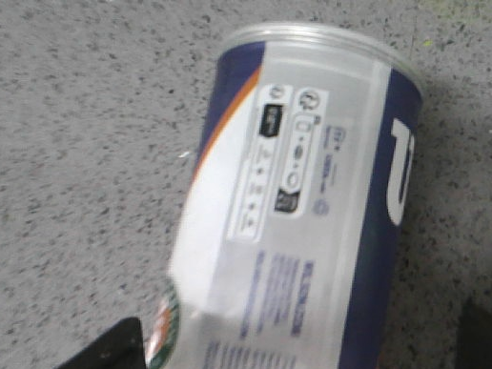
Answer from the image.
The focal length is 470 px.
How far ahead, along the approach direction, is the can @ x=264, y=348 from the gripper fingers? Around 0.9 cm to go.
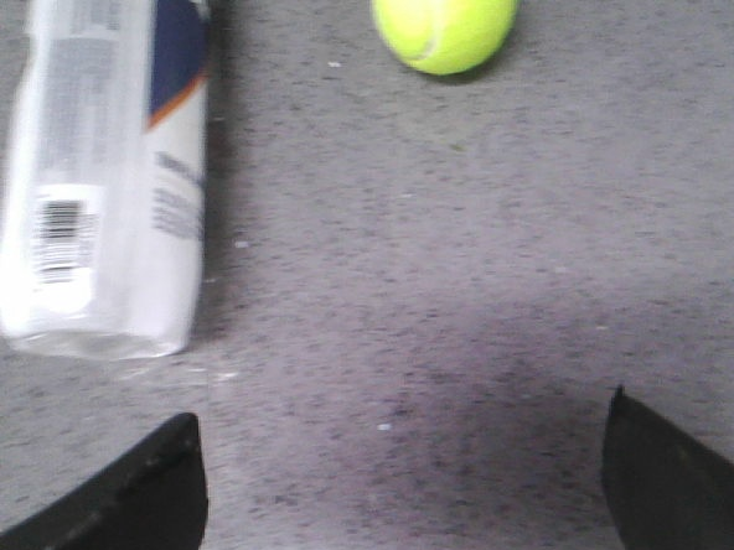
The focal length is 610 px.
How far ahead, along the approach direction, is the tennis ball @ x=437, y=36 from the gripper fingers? Around 20.3 cm to go.
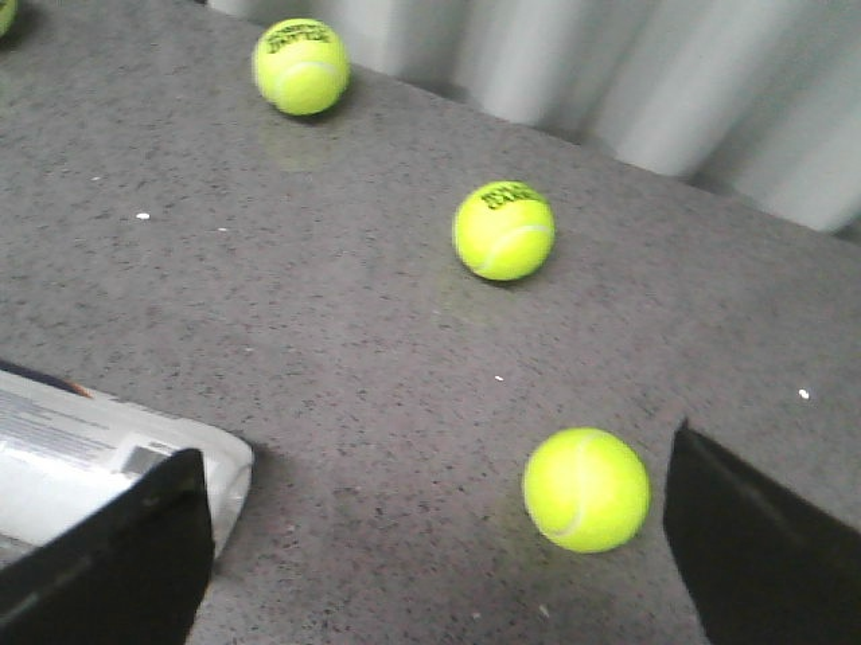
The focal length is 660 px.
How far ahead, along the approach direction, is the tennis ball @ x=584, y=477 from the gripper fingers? Around 19.7 cm to go.
